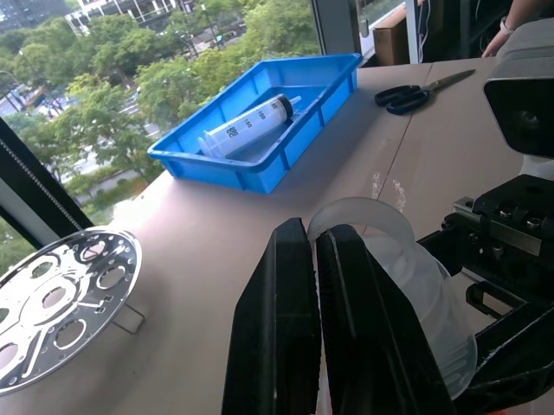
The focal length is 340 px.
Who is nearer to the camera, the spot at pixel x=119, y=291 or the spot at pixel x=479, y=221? spot at pixel x=479, y=221
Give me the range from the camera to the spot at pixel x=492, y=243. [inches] 5.2
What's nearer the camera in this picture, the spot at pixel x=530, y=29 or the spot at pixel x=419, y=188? spot at pixel x=530, y=29
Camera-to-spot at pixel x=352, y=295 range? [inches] 2.5
